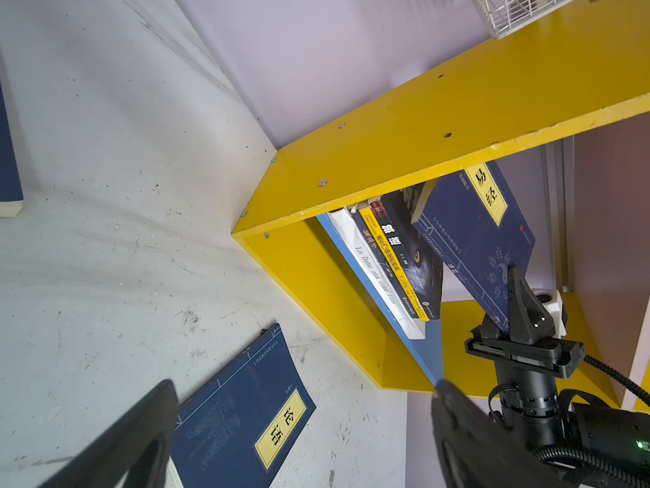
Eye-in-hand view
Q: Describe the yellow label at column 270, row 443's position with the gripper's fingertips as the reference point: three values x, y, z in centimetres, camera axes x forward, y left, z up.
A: [24.1, 4.5, -18.0]
